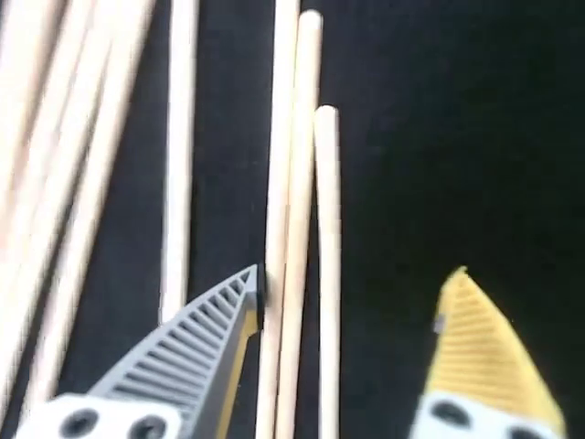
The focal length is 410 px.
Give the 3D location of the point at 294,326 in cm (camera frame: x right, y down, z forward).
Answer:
(0.4, 3.8, 14.1)

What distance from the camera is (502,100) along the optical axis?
11.6 cm

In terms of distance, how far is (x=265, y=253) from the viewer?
13.7cm

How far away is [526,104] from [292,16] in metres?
0.070

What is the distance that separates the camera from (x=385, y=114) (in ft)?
0.394

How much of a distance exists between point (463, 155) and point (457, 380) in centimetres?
6.5

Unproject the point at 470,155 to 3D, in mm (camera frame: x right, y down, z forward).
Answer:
(54, -17, 121)

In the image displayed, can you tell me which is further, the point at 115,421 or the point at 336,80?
the point at 336,80

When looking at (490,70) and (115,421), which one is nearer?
(115,421)

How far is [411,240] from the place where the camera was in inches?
5.11

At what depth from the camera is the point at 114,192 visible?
0.134m

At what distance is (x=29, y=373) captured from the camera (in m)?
0.158

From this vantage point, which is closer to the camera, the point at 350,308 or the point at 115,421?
the point at 115,421

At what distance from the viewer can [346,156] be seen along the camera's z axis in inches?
4.91

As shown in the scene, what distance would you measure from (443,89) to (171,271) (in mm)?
101

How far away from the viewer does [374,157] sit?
0.406 ft

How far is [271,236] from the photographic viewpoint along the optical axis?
13.4cm

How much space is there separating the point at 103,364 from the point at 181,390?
0.275 ft

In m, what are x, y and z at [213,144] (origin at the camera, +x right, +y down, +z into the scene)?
(-0.022, -0.022, 0.129)

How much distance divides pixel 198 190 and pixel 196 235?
0.61 inches

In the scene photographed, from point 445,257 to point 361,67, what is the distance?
63 mm
